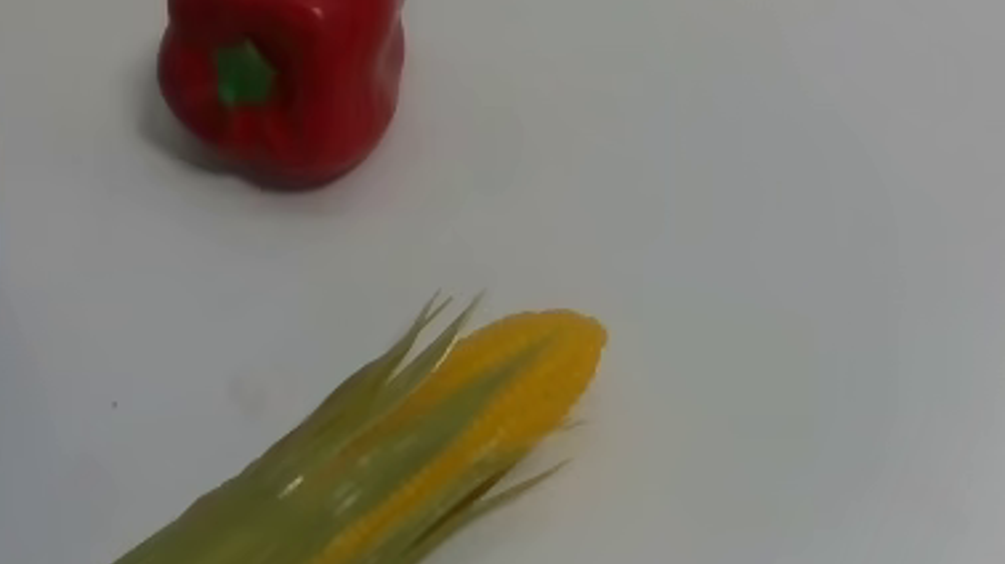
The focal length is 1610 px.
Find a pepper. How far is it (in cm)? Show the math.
Location: (283, 43)
Endpoints: (167, 32), (404, 66)
Span in pixels = sqrt((404 - 167)**2 + (66 - 32)**2) = 239 px
True span ~ 7.5 cm
Depth = focal length * true span / span in pixels = 1610 * 7.5 / 239 = 50.5 cm
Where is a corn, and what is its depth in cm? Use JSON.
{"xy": [309, 549], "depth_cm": 41.1}
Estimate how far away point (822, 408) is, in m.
0.49
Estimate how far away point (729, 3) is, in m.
0.61
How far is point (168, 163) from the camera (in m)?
0.55
